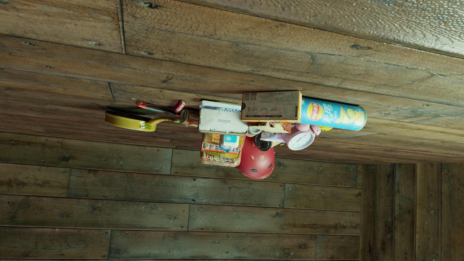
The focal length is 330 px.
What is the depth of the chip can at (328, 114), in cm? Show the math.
Opposite edges: (301, 109), (366, 120)
Actual size parallel to the image plane ≈ 17.8 cm
Size in pixels = √((366 - 301)² + (120 - 109)²) = 66 px
Depth = focal length · actual size / size in pixels = 330 · 17.8 / 66 = 89.0 cm
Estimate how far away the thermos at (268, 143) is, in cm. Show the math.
Opposite edges: (254, 140), (281, 140)
Actual size parallel to the image plane ≈ 11.9 cm
Size in pixels = 281 - 254 = 27 px
Depth = focal length · actual size / size in pixels = 330 · 11.9 / 27 = 145.4 cm
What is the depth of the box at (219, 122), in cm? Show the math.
Opposite edges: (198, 120), (247, 125)
Actual size parallel to the image plane ≈ 16.5 cm
Size in pixels = √((247 - 198)² + (125 - 120)²) = 49 px
Depth = focal length · actual size / size in pixels = 330 · 16.5 / 49 = 111.1 cm
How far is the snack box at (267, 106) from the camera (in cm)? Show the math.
Opposite edges: (241, 106), (301, 107)
Actual size parallel to the image plane ≈ 15.2 cm
Size in pixels = √((301 - 241)² + (107 - 106)²) = 60 px
Depth = focal length · actual size / size in pixels = 330 · 15.2 / 60 = 83.6 cm
